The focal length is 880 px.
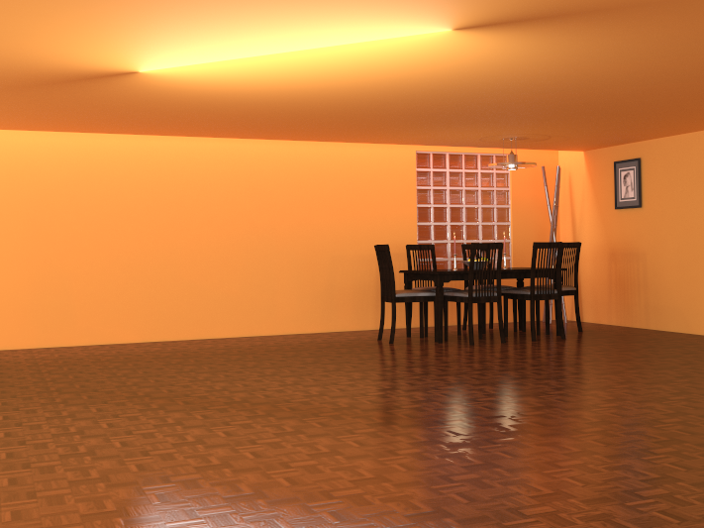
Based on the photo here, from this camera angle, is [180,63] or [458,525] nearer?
[458,525]

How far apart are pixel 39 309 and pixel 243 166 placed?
2.10 meters

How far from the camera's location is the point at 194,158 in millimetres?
7686

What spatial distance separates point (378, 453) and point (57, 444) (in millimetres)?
1301

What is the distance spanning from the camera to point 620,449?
329cm

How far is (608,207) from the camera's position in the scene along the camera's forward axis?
8.42m

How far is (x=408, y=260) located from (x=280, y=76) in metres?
3.40

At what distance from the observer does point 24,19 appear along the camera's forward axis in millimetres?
3554

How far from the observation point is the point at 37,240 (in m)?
7.20

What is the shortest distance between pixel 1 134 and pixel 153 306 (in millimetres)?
1866

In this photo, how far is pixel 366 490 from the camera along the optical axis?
9.16ft

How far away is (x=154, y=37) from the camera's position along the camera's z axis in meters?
3.87

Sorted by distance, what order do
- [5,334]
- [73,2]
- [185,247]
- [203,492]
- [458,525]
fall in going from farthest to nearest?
[185,247]
[5,334]
[73,2]
[203,492]
[458,525]

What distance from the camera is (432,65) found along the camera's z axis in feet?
14.9

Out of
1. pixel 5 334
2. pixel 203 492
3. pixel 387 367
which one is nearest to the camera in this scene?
pixel 203 492

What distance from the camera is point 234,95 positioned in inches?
211

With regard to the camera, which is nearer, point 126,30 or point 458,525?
point 458,525

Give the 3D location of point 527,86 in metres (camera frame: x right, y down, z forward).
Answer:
(1.04, -1.05, 5.17)

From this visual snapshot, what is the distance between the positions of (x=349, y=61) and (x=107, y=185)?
3.63m

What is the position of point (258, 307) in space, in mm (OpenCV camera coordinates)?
(-834, 389, 7920)

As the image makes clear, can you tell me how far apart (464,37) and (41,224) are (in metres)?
4.53

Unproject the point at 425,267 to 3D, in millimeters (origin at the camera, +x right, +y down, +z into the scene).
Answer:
(667, 35, 7980)

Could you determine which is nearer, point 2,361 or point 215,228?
point 2,361
